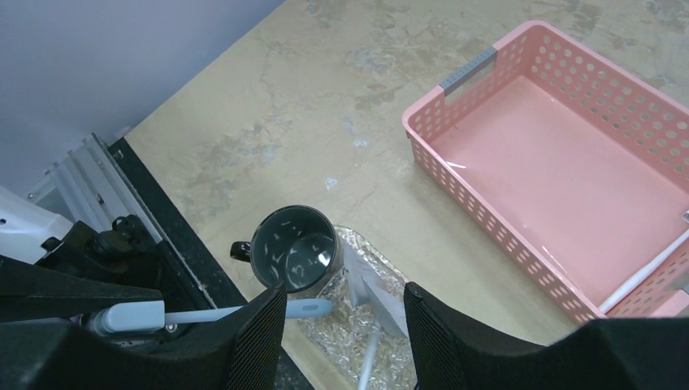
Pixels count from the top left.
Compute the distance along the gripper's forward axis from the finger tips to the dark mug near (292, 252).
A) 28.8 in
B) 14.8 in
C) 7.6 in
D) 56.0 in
C)
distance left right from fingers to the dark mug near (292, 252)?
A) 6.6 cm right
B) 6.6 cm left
B)
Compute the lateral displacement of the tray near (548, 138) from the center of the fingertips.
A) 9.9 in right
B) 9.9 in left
A)
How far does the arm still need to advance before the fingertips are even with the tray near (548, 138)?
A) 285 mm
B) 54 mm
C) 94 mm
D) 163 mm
A)
